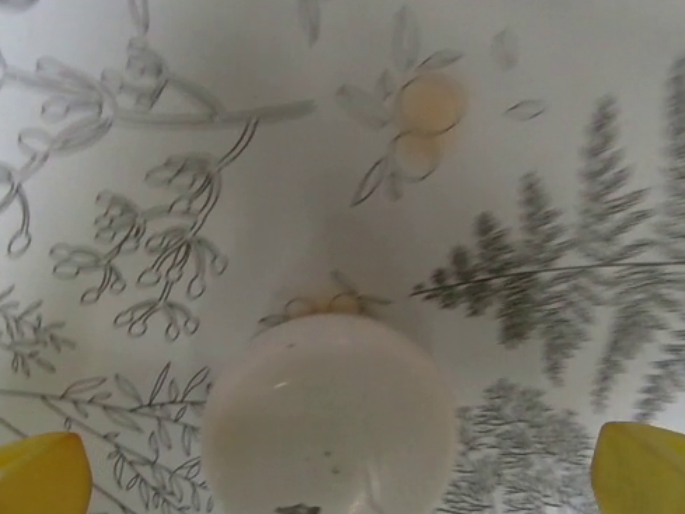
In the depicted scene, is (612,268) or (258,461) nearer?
(258,461)

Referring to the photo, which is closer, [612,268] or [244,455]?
[244,455]

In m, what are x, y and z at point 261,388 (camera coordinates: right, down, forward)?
(-0.014, 0.023, 0.096)

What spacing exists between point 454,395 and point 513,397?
1.4 cm

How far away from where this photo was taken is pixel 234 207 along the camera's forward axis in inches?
4.15

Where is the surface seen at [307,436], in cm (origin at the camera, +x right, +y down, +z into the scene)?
(-0.6, 3.2, 9.7)

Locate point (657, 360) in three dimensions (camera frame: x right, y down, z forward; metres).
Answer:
(0.071, 0.024, 0.124)

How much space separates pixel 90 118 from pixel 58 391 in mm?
55

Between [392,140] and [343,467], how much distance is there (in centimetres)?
6.2

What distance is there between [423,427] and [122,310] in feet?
0.205

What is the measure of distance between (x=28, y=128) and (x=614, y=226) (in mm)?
118

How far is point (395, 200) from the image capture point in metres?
0.109

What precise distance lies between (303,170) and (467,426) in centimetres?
6.7

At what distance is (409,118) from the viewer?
0.106 metres

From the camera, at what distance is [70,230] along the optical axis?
0.103m

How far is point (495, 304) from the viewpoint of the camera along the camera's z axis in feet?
0.382

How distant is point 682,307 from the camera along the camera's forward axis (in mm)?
122

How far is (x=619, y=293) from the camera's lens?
0.392 feet

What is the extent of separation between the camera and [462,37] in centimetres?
10.4

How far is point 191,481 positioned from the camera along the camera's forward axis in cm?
11.7
